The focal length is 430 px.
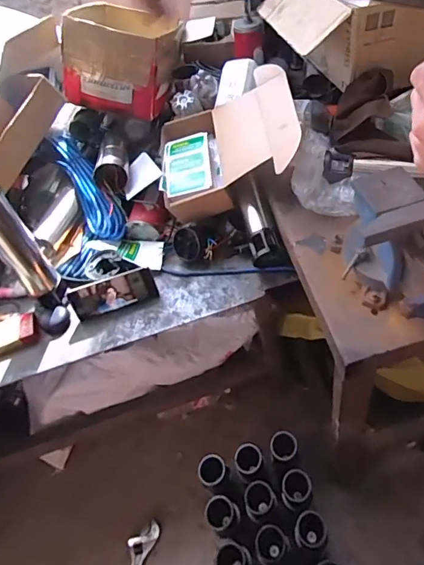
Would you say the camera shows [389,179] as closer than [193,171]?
Yes

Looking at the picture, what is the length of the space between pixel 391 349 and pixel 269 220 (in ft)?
1.177

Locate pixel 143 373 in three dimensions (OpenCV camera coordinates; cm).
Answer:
(-17.4, 22.8, 119.5)

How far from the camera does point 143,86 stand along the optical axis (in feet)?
3.255

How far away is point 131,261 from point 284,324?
439mm

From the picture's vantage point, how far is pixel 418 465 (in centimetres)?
118.8

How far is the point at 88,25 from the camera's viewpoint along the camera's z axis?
936 millimetres

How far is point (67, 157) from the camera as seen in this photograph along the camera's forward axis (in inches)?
40.40

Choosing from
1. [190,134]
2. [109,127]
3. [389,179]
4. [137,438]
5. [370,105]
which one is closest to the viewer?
[389,179]

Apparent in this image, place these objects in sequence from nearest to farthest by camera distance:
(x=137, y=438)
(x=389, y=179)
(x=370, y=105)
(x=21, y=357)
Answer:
(x=389, y=179)
(x=370, y=105)
(x=21, y=357)
(x=137, y=438)

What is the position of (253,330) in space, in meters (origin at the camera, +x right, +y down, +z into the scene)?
(0.119, 0.126, 1.217)

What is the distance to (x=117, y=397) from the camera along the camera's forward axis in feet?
4.109

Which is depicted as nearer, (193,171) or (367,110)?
(367,110)

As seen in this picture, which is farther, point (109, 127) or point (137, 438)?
point (137, 438)

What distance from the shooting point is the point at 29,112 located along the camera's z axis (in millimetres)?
1015

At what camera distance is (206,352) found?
1205mm

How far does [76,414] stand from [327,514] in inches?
27.79

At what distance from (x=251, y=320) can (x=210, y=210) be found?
41.8 centimetres

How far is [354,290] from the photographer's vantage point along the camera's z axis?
2.260 feet

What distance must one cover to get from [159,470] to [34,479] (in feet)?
1.367

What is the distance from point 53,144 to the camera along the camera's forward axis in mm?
1045

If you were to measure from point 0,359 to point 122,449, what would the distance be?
0.622m

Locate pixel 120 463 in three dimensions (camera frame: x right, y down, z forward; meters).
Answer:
(-0.256, 0.515, 1.379)
